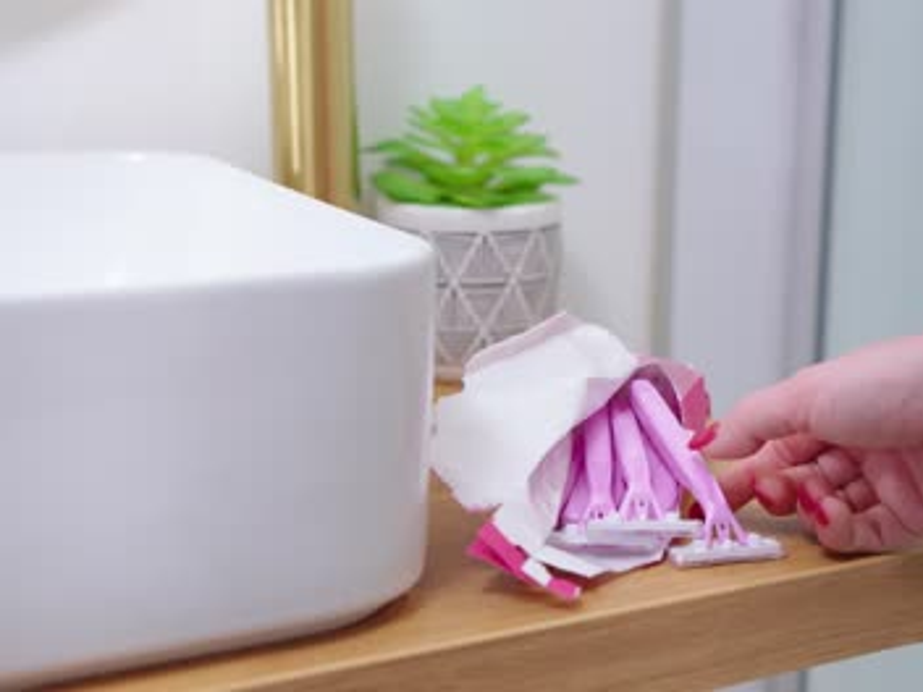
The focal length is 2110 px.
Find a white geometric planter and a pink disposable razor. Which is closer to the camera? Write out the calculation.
White geometric planter: at (486, 271), depth ≈ 116.7 cm
Pink disposable razor: at (683, 462), depth ≈ 94.6 cm
Depths: 94.6 < 116.7
Closer: pink disposable razor
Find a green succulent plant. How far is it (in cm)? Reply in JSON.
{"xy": [468, 155], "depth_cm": 118.6}
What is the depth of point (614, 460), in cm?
94.9
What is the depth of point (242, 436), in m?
0.787
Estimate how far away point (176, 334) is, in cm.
77.0
